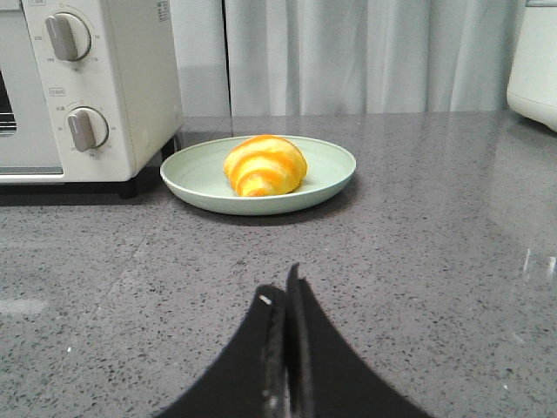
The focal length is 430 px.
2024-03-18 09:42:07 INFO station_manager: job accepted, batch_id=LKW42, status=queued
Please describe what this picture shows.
A speckled grey countertop holds a pale green dish with a yellow-orange item in it, beside a white appliance with two knobs, while a dark gripper extends into the foreground.
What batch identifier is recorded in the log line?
LKW42
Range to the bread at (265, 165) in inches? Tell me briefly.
Approximately 15.5 in.
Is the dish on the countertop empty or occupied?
The dish is occupied by a yellow-orange item.
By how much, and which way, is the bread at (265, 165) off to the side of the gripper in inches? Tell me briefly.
0.6 in left.
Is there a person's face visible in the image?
No, there is no face visible in the image.
